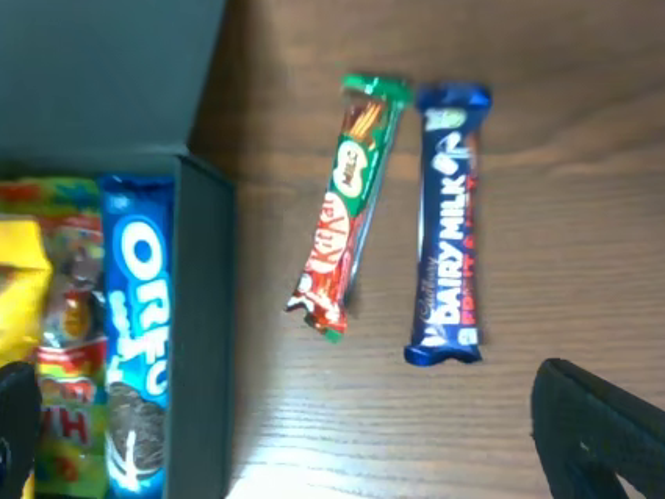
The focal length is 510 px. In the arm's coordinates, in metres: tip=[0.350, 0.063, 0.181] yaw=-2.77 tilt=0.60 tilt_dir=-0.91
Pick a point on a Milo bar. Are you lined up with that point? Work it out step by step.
Milo bar: at (376, 97)
Going straight down, the gripper lands at: (347, 330)
Gap right in the image ≈ 0.017 m
Gap up in the image ≈ 0.122 m
Image right, in the arm's axes = (cos(yaw), sin(yaw)) = (cos(-2.77), sin(-2.77)) = (-0.932, -0.363)
Image up, in the arm's axes = (-sin(yaw), cos(yaw)) = (0.363, -0.932)
Move = gap right × image right + gap up × image up = 0.017 × (-0.932, -0.363) + 0.122 × (0.363, -0.932) = (0.028, -0.120) m
Goal = tip + move = (0.350, 0.063) + (0.028, -0.120) = (0.378, -0.057) m
Length of the move = √(0.028² + (-0.120)²) = 0.123 m
Lined up (within 0.02 m)? 0.123 ≥ 0.02, so no
